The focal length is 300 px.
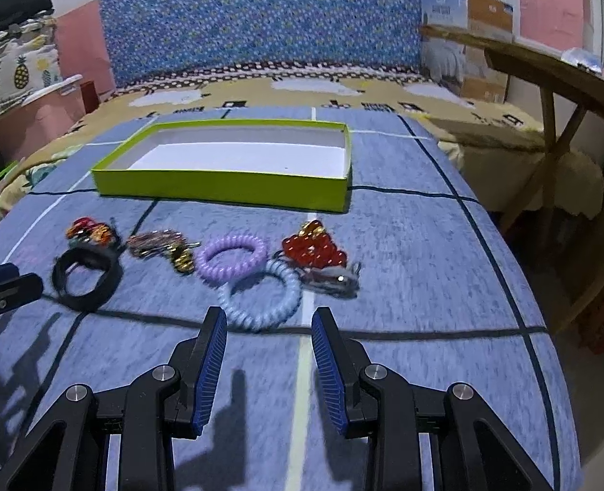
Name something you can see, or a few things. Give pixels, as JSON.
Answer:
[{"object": "purple coil bracelet", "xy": [231, 256]}, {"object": "pale blue coil bracelet", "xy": [262, 298]}]

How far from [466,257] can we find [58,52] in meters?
1.522

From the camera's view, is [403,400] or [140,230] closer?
[403,400]

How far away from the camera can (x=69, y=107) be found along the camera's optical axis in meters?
0.852

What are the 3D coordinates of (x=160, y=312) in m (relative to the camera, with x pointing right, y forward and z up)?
(-0.090, 0.172, -0.044)

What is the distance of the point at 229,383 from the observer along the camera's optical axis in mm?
141

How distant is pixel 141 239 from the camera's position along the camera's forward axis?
215 mm

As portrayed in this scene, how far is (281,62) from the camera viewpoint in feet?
4.248

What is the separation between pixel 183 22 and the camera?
108.4 centimetres

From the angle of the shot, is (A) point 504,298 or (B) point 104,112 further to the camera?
(B) point 104,112

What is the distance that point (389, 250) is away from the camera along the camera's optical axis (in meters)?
0.224

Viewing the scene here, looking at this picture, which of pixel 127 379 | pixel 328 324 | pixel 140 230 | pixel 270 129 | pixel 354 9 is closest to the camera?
pixel 328 324

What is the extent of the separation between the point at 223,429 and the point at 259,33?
1.559 meters

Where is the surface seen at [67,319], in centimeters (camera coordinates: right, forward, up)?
(-16.4, 15.7, -5.4)

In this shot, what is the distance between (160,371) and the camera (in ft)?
0.236

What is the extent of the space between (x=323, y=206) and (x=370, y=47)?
1.441 metres

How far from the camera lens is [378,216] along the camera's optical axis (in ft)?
0.835

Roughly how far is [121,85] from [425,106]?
1.517m
